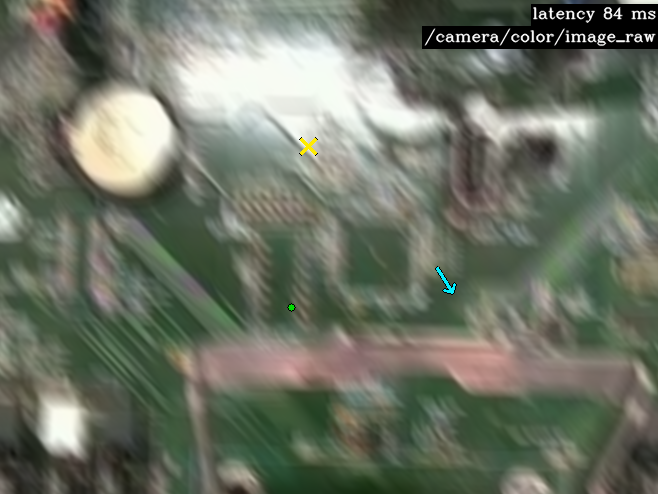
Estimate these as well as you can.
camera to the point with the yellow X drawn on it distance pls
19.0cm
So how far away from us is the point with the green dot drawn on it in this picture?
18.5cm
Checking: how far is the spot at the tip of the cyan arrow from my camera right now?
18.5cm
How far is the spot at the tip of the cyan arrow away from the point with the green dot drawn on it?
3.2cm
